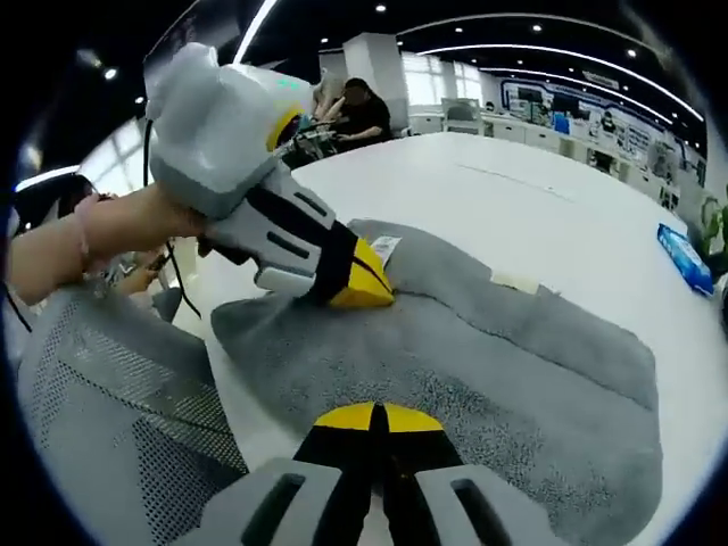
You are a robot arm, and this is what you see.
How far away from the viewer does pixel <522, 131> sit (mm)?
Around 1736 mm.
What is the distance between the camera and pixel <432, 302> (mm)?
It's roughly 167 mm from the lens.
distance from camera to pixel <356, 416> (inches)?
About 3.5 in from the camera.
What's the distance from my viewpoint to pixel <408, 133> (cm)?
184.8 cm or so.
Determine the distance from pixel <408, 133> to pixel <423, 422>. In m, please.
2.322 m
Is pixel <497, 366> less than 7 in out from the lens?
Yes.
